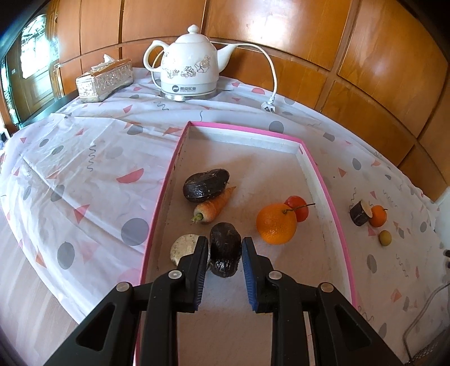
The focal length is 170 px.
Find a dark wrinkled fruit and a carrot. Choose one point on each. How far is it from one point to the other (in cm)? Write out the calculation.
Dark wrinkled fruit: pixel (225, 249), depth ≈ 11.6 cm
Carrot: pixel (215, 207), depth ≈ 16.4 cm
Gap across the image ≈ 2.8 cm
Depth gap = 16.4 - 11.6 = 4.8 cm
Distance = √(gap across the image² + depth gap²) = √(2.8² + 4.8²) = 5.6 cm
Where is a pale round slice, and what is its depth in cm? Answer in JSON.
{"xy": [184, 248], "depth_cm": 12.9}
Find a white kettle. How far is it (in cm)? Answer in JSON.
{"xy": [188, 70], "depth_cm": 30.0}
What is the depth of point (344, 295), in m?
0.120
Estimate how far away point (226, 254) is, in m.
0.115
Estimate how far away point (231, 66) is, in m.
0.399
